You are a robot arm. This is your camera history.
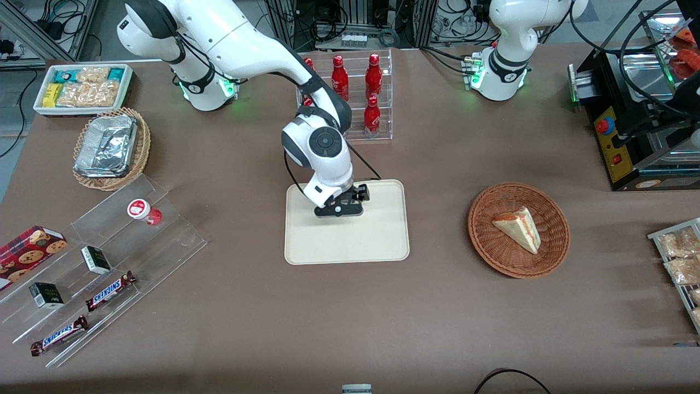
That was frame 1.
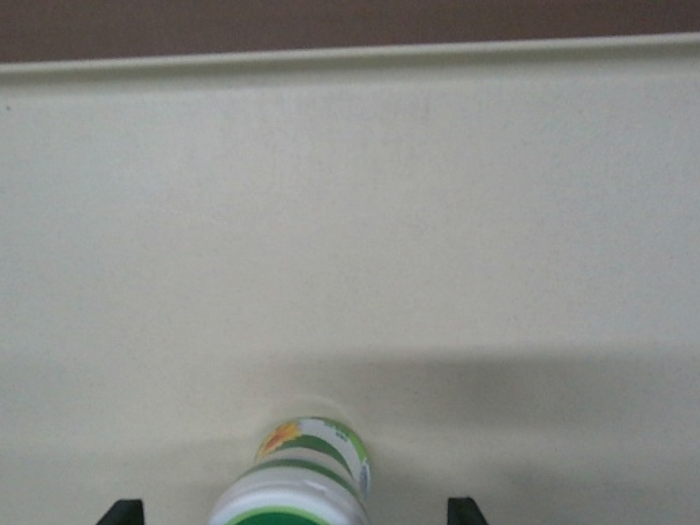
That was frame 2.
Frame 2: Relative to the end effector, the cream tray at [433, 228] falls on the right.
